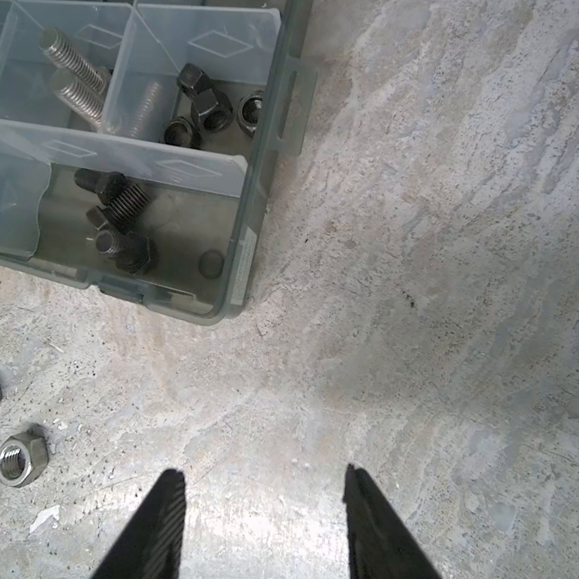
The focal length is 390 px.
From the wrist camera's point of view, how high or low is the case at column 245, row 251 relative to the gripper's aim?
Up by 13 millimeters.

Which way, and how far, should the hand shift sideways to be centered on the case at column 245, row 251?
Left by 4 millimeters.

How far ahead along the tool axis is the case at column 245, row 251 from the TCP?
103 millimeters.

